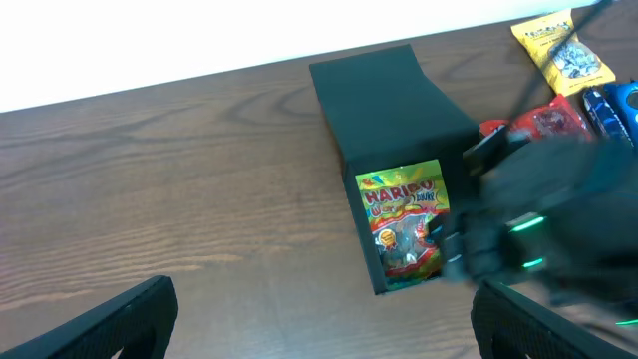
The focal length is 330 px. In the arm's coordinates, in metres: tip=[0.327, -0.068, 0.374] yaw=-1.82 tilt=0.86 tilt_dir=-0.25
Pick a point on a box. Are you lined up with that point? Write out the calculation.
Box: pixel (400, 126)
Where the gripper would land if lowered vertically: (321, 313)
Error right in the image ≈ 0.118 m
Error up in the image ≈ 0.259 m
Image right, in the arm's axes = (cos(yaw), sin(yaw)) = (cos(-1.82), sin(-1.82)) = (-0.247, -0.969)
Image up, in the arm's axes = (-sin(yaw), cos(yaw)) = (0.969, -0.247)
Move = error right × image right + error up × image up = 0.118 × (-0.247, -0.969) + 0.259 × (0.969, -0.247) = (0.222, -0.178) m
New position = tip + move = (0.327, -0.068) + (0.222, -0.178) = (0.549, -0.246) m
Distance to move = √(0.222² + (-0.178)²) = 0.285 m
Lined up (within 0.02 m)? 0.285 ≥ 0.02, so no
